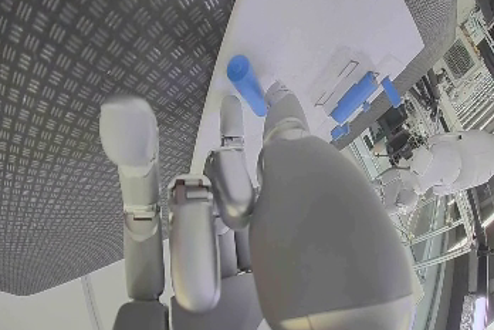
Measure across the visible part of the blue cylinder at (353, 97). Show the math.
True size ≈ 6.0 cm
Opposite edges: (333, 118), (374, 78)
Size in the image = √((374 - 333)² + (118 - 78)²) = 57 px
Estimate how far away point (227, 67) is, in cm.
10.6
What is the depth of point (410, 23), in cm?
17.6
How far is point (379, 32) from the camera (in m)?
0.158
